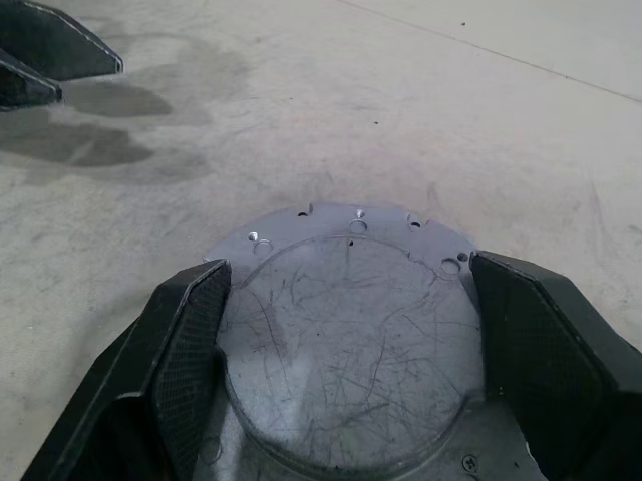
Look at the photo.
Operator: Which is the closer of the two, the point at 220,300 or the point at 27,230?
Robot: point at 220,300
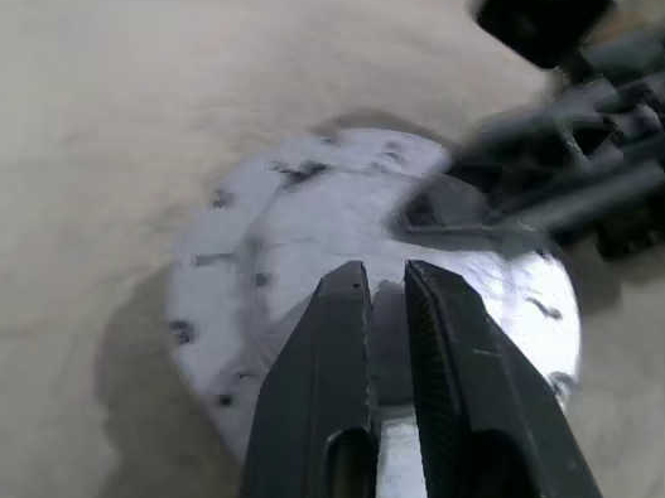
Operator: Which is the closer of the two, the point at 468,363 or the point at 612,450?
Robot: point at 468,363
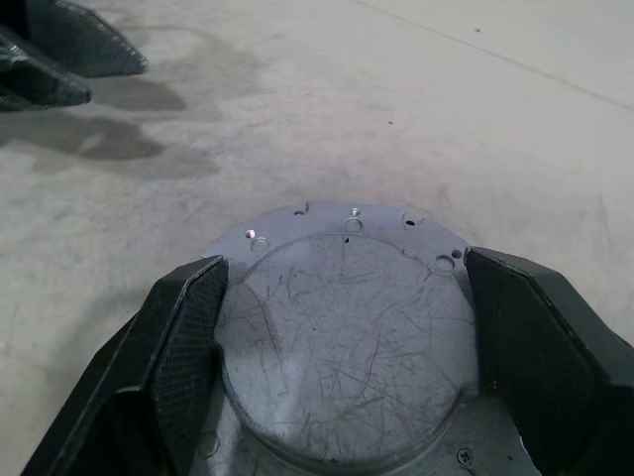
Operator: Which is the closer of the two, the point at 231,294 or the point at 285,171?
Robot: point at 231,294
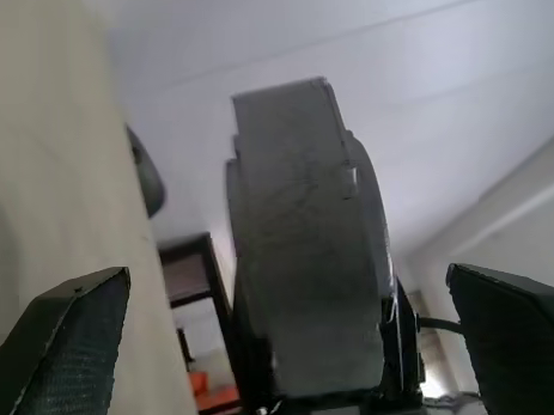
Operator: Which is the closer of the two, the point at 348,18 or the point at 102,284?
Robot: point at 102,284
